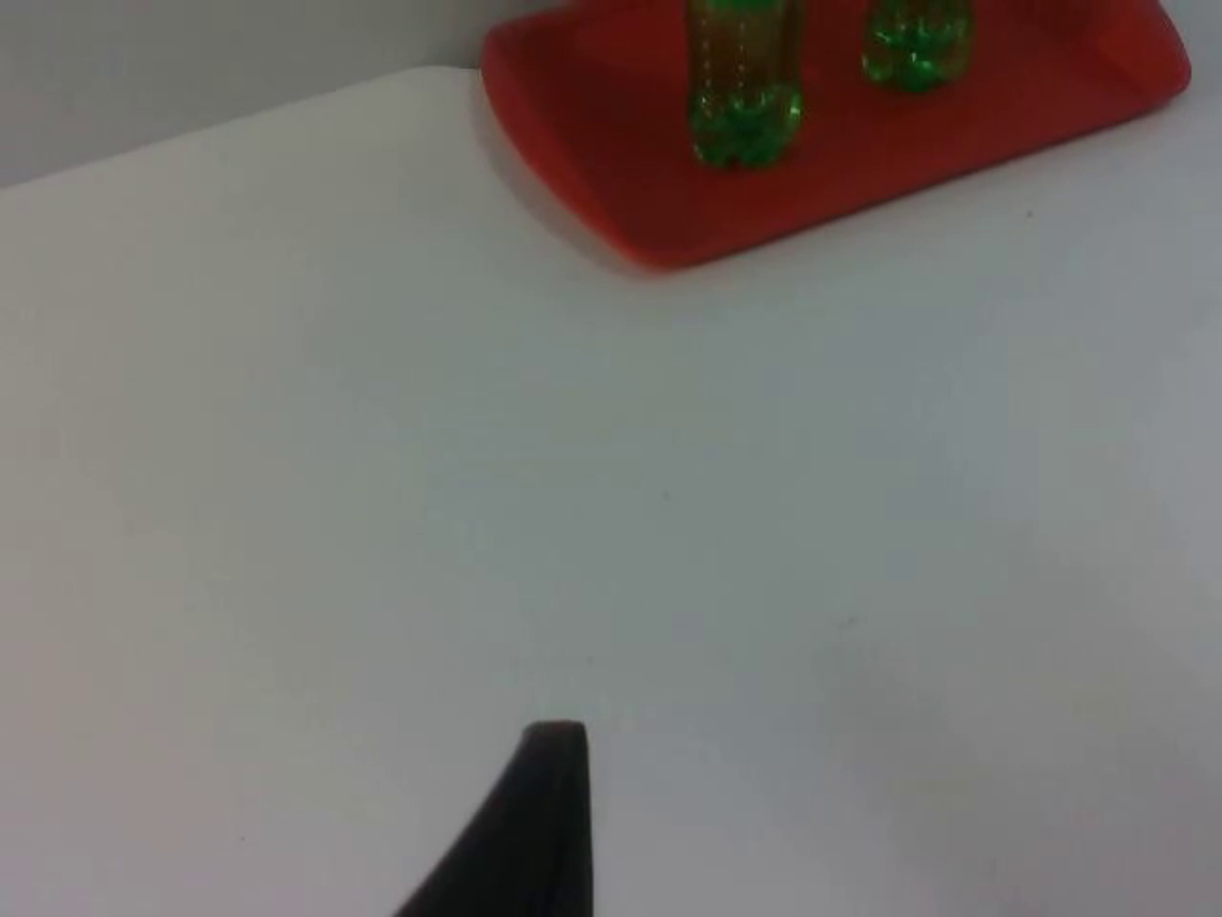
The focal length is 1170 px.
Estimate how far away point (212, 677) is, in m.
0.466
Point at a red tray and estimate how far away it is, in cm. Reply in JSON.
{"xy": [587, 77], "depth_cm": 71.4}
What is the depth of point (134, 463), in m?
0.542
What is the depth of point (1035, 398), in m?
0.534
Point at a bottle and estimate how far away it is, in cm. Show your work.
Position in the image: (745, 42)
Edge pixels: (690, 83), (800, 83)
Size in pixels = 800 - 690 = 110 px
Real size ≈ 5.9 cm
Depth = focal length · real size / size in pixels = 1170 · 5.9 / 110 = 62.8 cm
